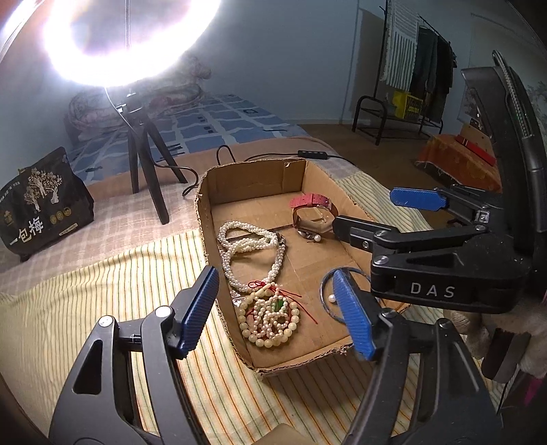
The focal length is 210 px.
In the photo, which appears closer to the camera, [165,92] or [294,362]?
[294,362]

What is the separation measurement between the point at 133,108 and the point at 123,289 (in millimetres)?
244

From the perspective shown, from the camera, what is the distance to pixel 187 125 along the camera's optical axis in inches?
27.82

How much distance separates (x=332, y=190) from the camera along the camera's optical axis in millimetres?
279

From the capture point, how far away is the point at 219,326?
182 mm

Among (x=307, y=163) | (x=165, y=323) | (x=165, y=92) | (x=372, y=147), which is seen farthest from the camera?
(x=372, y=147)

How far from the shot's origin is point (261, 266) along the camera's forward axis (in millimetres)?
238

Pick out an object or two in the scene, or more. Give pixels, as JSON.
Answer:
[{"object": "cream bead bracelet", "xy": [270, 317]}, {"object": "cardboard box", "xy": [205, 219]}]

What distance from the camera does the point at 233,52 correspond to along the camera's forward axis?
1151mm

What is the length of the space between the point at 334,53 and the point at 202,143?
5.526 feet

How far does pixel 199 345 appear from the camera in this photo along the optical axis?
165 mm

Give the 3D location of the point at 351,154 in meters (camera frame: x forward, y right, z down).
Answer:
(1.364, 0.542, -0.433)

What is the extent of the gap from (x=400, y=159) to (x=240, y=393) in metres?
1.731

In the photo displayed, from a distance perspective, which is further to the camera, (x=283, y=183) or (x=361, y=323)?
(x=283, y=183)

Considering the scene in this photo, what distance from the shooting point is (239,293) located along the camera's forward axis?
8.21 inches

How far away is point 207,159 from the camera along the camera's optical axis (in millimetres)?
444

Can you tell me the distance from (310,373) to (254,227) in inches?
7.22

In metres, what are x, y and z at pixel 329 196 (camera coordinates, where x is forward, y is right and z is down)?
(0.289, 0.077, -0.027)
